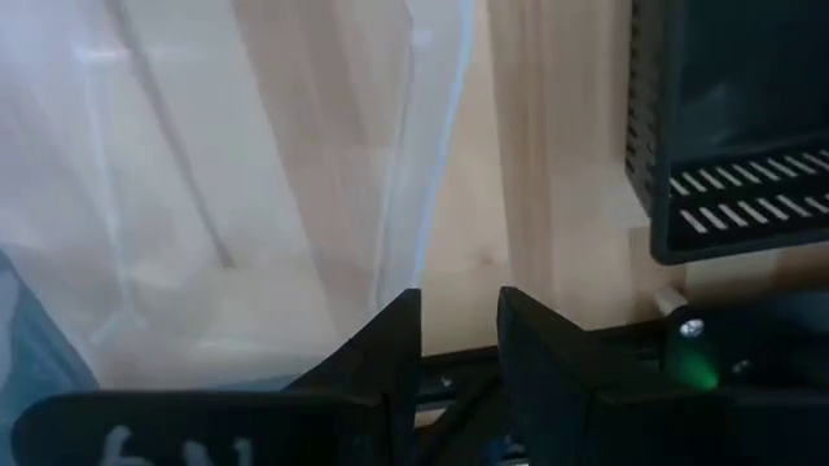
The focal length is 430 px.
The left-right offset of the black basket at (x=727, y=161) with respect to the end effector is 12.3 cm right.
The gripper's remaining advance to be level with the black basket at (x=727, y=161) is 8.5 cm.
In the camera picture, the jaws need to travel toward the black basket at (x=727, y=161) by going up.
